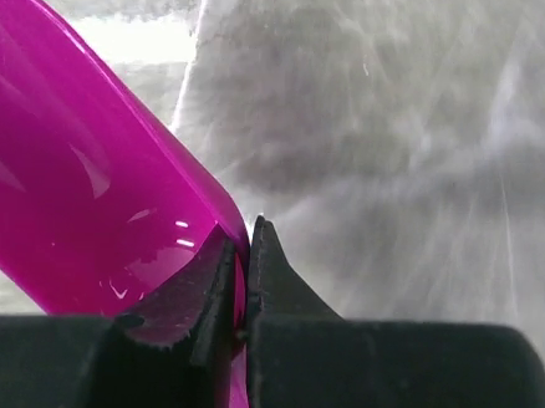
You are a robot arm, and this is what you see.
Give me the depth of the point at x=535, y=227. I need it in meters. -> 0.181
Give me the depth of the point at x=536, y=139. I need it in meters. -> 0.172
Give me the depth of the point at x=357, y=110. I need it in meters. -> 0.181
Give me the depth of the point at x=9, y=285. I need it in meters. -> 0.243
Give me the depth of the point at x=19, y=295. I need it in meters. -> 0.244
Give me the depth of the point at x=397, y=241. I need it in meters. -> 0.194
